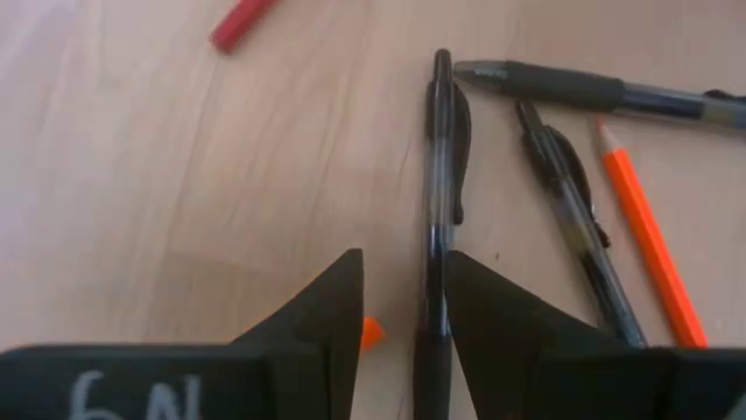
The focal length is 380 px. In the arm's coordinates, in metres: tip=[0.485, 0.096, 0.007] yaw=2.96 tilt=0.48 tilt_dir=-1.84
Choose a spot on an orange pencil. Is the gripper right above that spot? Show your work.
Orange pencil: at (682, 315)
Spot straight below the gripper: (404, 271)
Gap right in the picture ≈ 0.090 m
Gap up in the picture ≈ -0.014 m
Picture right, in the arm's axes = (cos(yaw), sin(yaw)) = (cos(2.96), sin(2.96)) = (-0.984, 0.181)
Picture up, in the arm's axes = (-sin(yaw), cos(yaw)) = (-0.181, -0.984)
Move = gap right × picture right + gap up × picture up = 0.090 × (-0.984, 0.181) + (-0.014) × (-0.181, -0.984) = (-0.086, 0.030) m
Goal = tip + move = (0.485, 0.096) + (-0.086, 0.030) = (0.399, 0.126) m
Length of the move = √((-0.086)² + 0.030²) = 0.091 m
Lined up (within 0.02 m)? 0.091 ≥ 0.02, so no
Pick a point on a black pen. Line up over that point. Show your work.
Black pen: at (544, 152)
Spot straight below the gripper: (404, 271)
Gap right in the picture ≈ 0.044 m
Gap up in the picture ≈ 0.038 m
Picture right, in the arm's axes = (cos(yaw), sin(yaw)) = (cos(2.96), sin(2.96)) = (-0.984, 0.181)
Picture up, in the arm's axes = (-sin(yaw), cos(yaw)) = (-0.181, -0.984)
Move = gap right × picture right + gap up × picture up = 0.044 × (-0.984, 0.181) + 0.038 × (-0.181, -0.984) = (-0.050, -0.029) m
Goal = tip + move = (0.485, 0.096) + (-0.050, -0.029) = (0.435, 0.067) m
Length of the move = √((-0.050)² + (-0.029)²) = 0.058 m
Lined up to begin with (within 0.02 m)? 0.058 ≥ 0.02, so no
